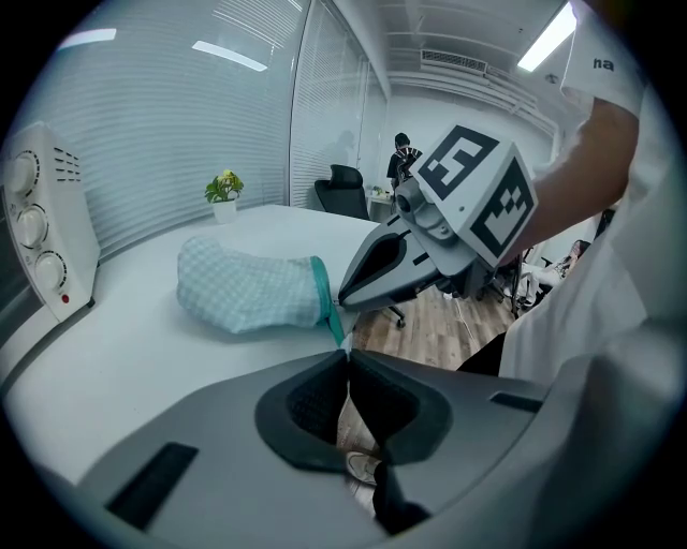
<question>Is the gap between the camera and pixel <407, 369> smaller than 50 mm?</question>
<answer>no</answer>
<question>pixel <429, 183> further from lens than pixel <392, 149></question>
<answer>no</answer>
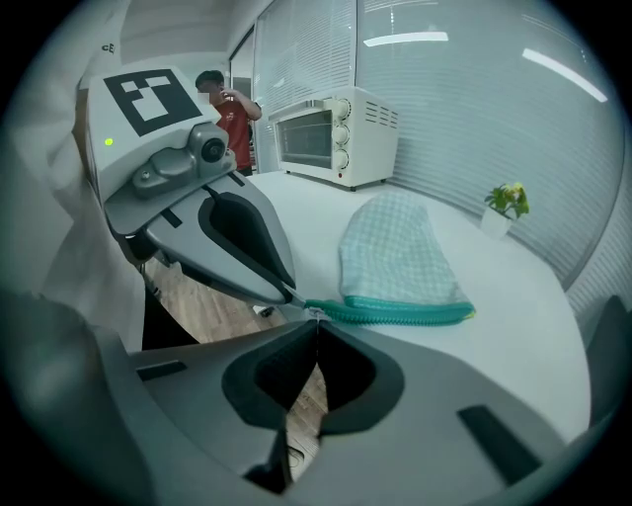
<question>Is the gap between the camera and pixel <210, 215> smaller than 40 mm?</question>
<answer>no</answer>
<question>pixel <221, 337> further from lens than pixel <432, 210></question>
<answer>yes</answer>
